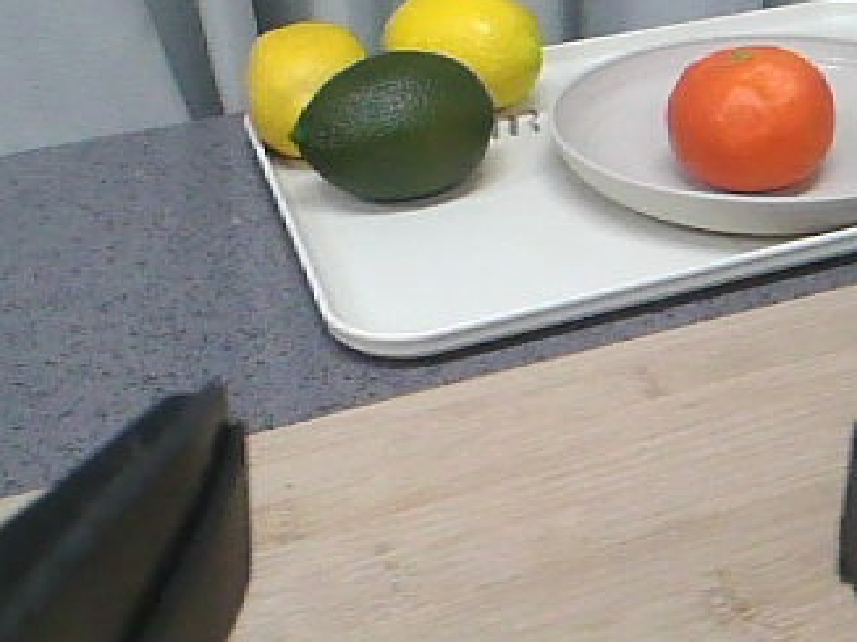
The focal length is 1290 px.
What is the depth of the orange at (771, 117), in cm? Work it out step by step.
Physical size ≈ 6.9 cm
Edges: (666, 117), (834, 117)
Size in pixels = 834 - 666 = 168 px
Depth = focal length * physical size / size in pixels = 1290 * 6.9 / 168 = 53.0 cm
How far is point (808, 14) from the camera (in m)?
0.756
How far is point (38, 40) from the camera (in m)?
0.631
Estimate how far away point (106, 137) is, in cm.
65.5
